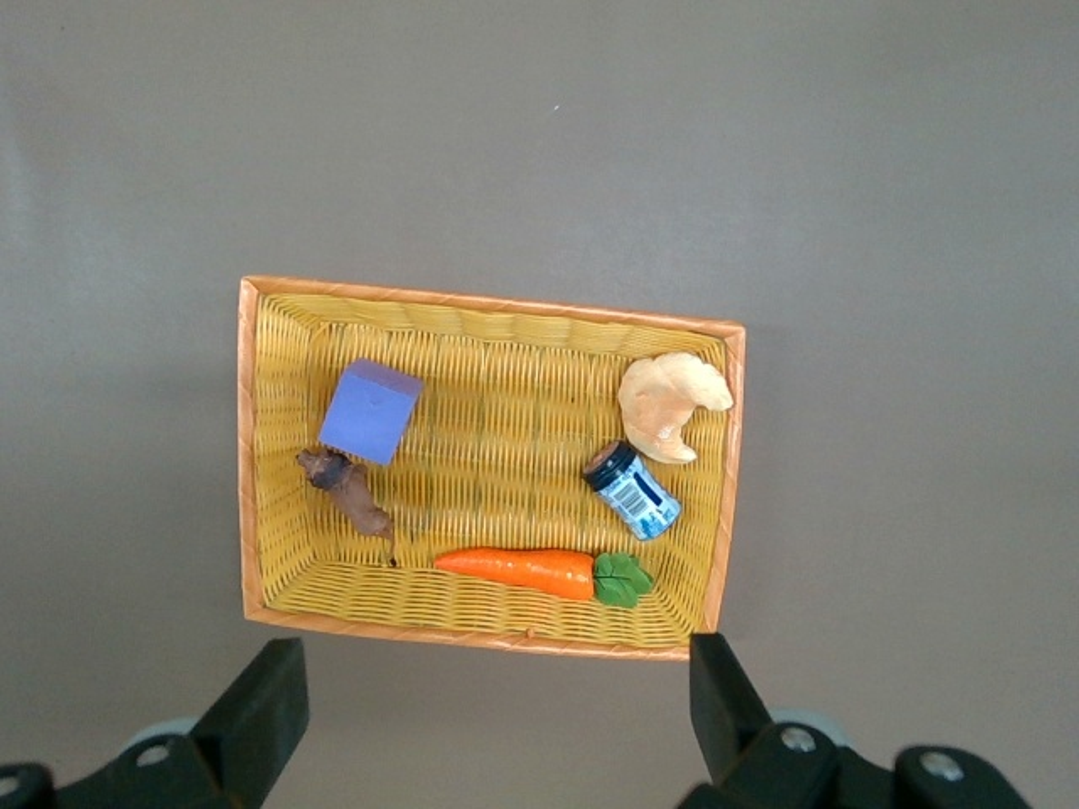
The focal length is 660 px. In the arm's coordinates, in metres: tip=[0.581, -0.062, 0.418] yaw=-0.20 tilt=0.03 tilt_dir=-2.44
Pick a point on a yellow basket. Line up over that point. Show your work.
Yellow basket: at (518, 405)
Going straight down, the gripper lands at: (534, 410)
Offset right in the picture ~ -0.014 m
Offset up in the picture ~ 0.004 m
Picture right, in the arm's axes = (cos(yaw), sin(yaw)) = (cos(-0.20), sin(-0.20)) = (0.980, -0.199)
Picture up, in the arm's axes = (-sin(yaw), cos(yaw)) = (0.199, 0.980)
Move = offset right * picture right + offset up * picture up = -0.014 * (0.980, -0.199) + 0.004 * (0.199, 0.980) = (-0.013, 0.007) m
Goal = tip + move = (0.581, -0.062) + (-0.013, 0.007) = (0.568, -0.055) m
Length of the move = sqrt((-0.013)**2 + 0.007**2) = 0.015 m
Lined up to begin with (within 0.02 m)? 0.015 < 0.02, so yes
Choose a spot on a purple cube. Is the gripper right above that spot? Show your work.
Purple cube: at (373, 403)
Going straight down, the gripper lands at: (534, 410)
Offset right in the picture ~ -0.124 m
Offset up in the picture ~ 0.016 m
Picture right, in the arm's axes = (cos(yaw), sin(yaw)) = (cos(-0.20), sin(-0.20)) = (0.980, -0.199)
Picture up, in the arm's axes = (-sin(yaw), cos(yaw)) = (0.199, 0.980)
Move = offset right * picture right + offset up * picture up = -0.124 * (0.980, -0.199) + 0.016 * (0.199, 0.980) = (-0.118, 0.040) m
Goal = tip + move = (0.581, -0.062) + (-0.118, 0.040) = (0.463, -0.022) m
Length of the move = sqrt((-0.118)**2 + 0.040**2) = 0.125 m
Lined up (within 0.02 m)? 0.125 >= 0.02, so no
